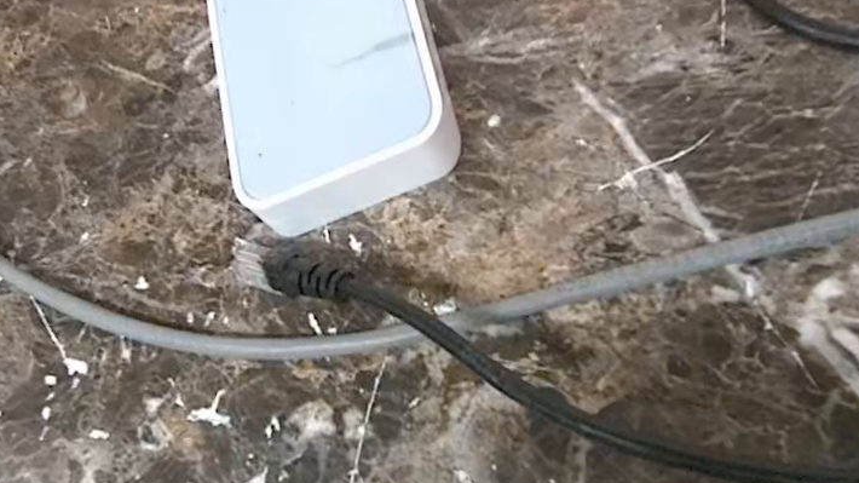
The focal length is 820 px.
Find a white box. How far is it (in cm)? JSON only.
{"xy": [338, 118], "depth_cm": 24.7}
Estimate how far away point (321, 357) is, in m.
0.245
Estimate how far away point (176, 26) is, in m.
0.313
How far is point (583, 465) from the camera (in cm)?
21.4
